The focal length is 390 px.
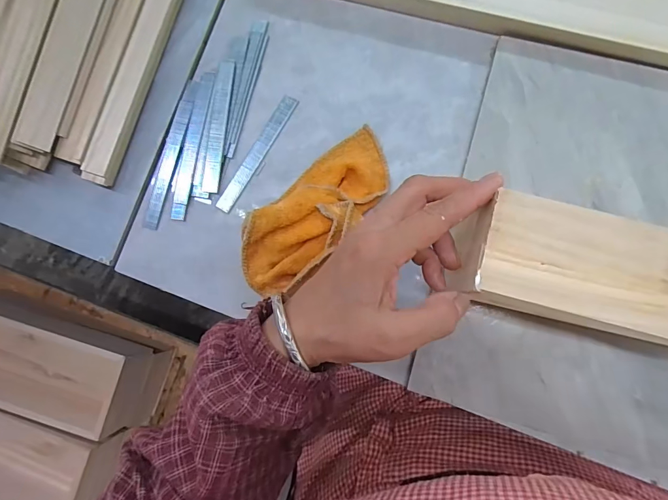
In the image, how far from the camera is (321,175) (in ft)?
1.059

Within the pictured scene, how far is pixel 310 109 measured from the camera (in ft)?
1.110

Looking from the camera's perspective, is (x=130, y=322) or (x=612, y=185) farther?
(x=130, y=322)

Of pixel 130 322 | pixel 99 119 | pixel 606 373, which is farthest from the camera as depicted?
pixel 130 322

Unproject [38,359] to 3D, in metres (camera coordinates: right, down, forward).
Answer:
(-0.392, 0.145, 0.515)

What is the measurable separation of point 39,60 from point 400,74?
11.73 inches

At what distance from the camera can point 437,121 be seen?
32.8 cm

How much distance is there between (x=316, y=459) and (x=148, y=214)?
27.7 cm

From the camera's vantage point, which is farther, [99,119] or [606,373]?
[99,119]

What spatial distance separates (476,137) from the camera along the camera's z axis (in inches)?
12.55

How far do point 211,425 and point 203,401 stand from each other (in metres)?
0.013

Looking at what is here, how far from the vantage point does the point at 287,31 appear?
346mm

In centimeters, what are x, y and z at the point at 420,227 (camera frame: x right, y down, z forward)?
(4.6, -1.2, 20.7)

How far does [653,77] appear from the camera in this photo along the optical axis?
12.22 inches

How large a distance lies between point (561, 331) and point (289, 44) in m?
0.329

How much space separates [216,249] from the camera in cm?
33.4

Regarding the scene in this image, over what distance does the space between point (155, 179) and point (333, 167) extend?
0.157 metres

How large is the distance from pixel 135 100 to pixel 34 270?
1.007m

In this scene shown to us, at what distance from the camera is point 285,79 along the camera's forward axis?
13.41 inches

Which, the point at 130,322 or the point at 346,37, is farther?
the point at 130,322

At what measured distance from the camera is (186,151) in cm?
33.8

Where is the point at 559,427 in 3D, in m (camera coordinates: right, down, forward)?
(0.170, 0.134, 0.292)

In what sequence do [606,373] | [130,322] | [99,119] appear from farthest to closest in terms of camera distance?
1. [130,322]
2. [99,119]
3. [606,373]
